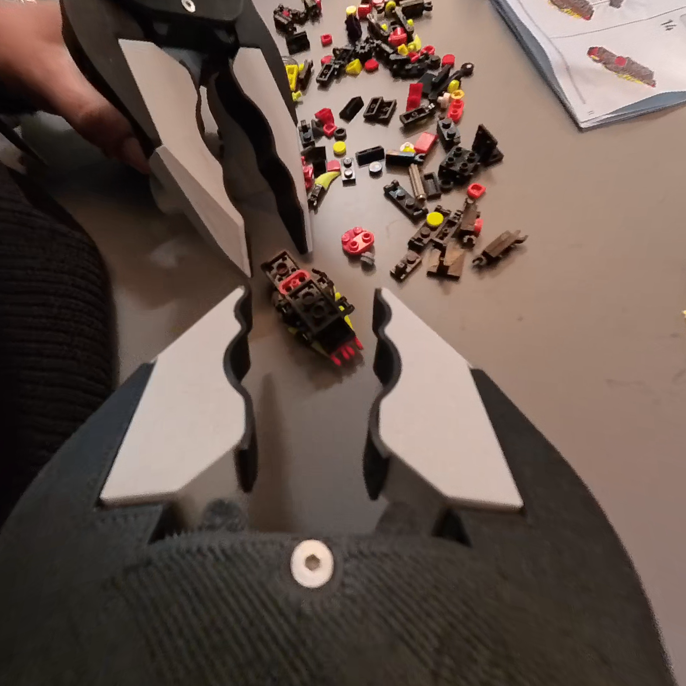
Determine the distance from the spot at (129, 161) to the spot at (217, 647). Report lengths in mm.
Approximately 199 millimeters.

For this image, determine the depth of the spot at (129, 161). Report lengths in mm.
Approximately 163 millimeters.

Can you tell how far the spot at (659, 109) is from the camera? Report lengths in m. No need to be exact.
Approximately 0.20 meters.

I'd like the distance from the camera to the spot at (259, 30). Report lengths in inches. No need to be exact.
Approximately 6 inches.

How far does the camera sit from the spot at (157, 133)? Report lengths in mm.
Approximately 127 millimeters.

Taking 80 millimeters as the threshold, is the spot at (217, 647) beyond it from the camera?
No.

